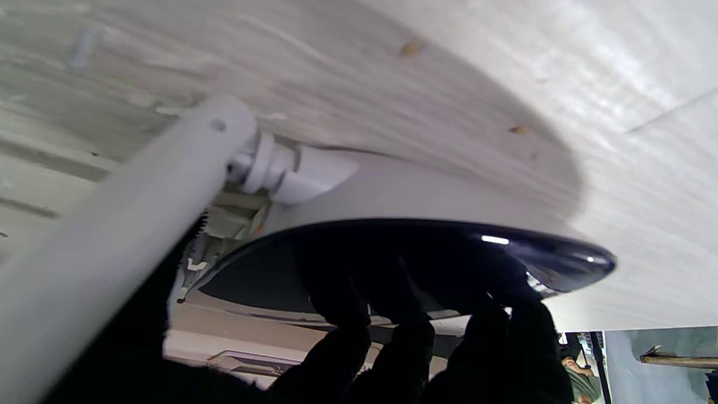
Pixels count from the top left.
Does point (696, 55) sit beyond the 2cm mark from the camera? Return a boolean.
true
Not the pixel distance, the real one: how far is point (179, 8) from point (624, 216)?
13.7cm
How far is point (383, 123) located from point (525, 116)?
3.1cm
What's the distance to point (525, 116) from the camera position?
7.0cm
need distance point (696, 55) to point (490, 173)
4.5cm
What's the depth of point (656, 286) in this frame?
18.4cm
